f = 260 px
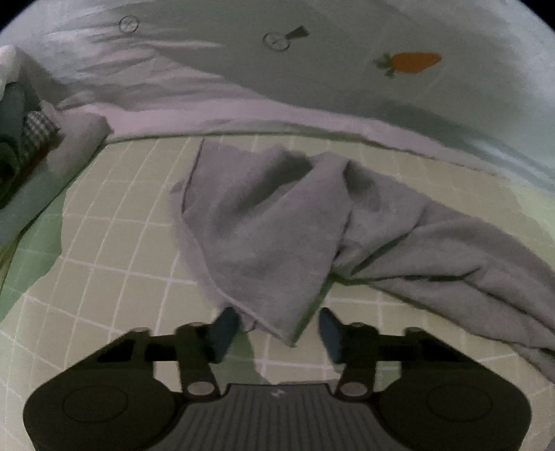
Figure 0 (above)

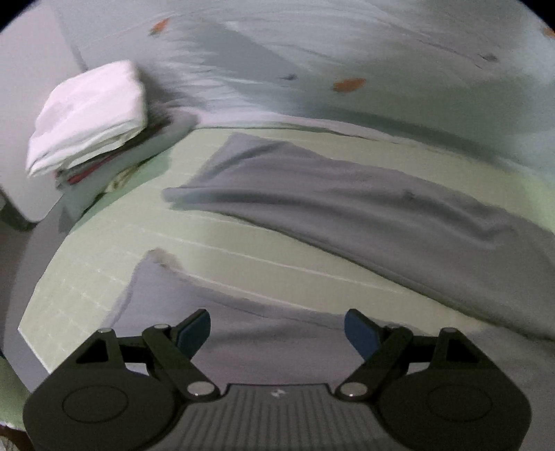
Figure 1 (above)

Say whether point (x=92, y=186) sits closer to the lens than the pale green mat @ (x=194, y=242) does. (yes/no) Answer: no
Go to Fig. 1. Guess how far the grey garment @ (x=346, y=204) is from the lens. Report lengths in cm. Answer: 36.1 centimetres
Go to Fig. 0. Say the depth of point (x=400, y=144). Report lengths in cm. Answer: 26.1 centimetres
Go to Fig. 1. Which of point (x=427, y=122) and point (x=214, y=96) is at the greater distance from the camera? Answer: point (x=214, y=96)
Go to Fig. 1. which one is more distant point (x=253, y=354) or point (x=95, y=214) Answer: point (x=95, y=214)
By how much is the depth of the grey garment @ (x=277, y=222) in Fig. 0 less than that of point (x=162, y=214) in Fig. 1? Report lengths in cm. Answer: 22.5 centimetres
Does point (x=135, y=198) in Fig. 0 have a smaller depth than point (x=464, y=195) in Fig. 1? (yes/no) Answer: yes
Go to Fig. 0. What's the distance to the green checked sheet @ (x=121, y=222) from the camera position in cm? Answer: 19.7 centimetres
